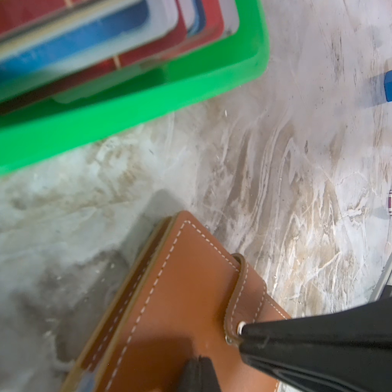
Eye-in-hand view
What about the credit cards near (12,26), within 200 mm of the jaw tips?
yes

